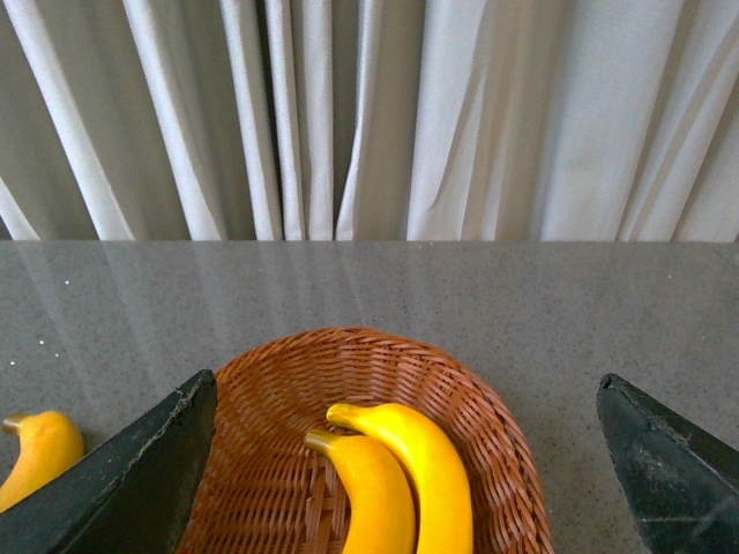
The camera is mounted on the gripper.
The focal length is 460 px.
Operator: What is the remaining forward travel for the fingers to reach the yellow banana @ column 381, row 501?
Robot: Around 0.095 m.
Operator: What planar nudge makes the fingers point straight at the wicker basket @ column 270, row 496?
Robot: Left: 0.078 m / down: 0.223 m.
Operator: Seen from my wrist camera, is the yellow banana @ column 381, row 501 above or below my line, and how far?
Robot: Down: 0.180 m.
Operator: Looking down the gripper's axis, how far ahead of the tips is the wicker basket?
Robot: Around 0.127 m.
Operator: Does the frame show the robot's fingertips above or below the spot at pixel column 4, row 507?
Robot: Above.
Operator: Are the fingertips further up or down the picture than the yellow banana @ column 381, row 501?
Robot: Up.
